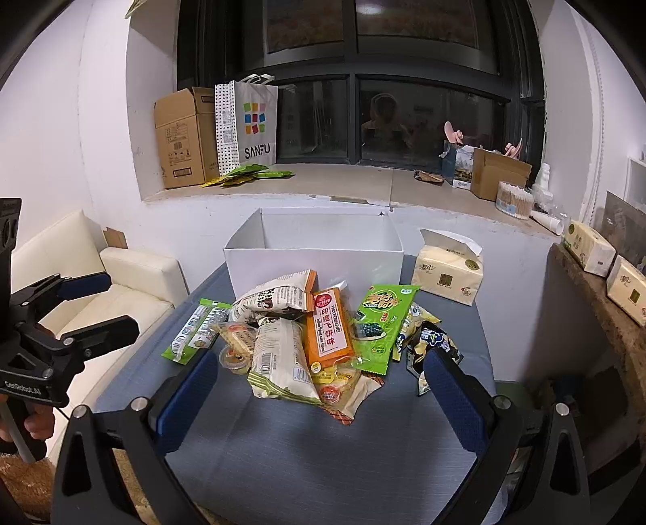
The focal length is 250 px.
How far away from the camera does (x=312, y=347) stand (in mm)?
307

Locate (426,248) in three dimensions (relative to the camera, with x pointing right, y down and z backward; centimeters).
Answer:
(20.9, -6.0, -44.8)

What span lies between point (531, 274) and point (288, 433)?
2.275 ft

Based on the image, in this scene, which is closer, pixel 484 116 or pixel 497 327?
pixel 497 327

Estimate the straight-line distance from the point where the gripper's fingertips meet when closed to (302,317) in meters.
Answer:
0.246

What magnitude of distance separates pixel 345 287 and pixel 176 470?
0.370m

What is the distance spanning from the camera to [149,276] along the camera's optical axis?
0.846 meters

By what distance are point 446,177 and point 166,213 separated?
1.049 metres

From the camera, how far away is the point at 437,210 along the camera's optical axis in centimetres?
51.3

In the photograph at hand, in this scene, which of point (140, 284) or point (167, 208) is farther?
point (140, 284)

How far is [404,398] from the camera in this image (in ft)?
0.934

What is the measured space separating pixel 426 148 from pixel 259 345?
3.389ft

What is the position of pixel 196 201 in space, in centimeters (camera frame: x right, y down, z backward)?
(-38.8, -24.8, -69.6)

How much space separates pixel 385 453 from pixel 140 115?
119.8 centimetres

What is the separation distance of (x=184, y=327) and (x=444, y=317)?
18.19 inches

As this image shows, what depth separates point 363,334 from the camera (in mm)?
307

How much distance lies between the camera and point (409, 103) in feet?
2.633

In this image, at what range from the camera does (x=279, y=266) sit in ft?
1.292

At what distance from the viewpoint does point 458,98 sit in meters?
0.711

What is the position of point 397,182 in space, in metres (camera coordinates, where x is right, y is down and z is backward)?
(0.253, -0.309, -0.722)

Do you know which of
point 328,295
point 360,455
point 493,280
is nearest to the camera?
point 360,455

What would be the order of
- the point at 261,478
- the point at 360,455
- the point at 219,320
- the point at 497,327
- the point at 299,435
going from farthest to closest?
1. the point at 497,327
2. the point at 219,320
3. the point at 299,435
4. the point at 360,455
5. the point at 261,478

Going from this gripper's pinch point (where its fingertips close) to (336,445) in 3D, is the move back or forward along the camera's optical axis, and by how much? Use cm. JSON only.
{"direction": "forward", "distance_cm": 11.0}

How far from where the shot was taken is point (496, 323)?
609 mm

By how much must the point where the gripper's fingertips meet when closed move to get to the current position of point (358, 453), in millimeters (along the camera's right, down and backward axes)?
(44, 161, -100)

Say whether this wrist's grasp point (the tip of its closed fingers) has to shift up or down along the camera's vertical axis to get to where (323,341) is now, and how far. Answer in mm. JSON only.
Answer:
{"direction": "down", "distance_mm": 41}

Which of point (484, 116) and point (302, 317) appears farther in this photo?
point (484, 116)
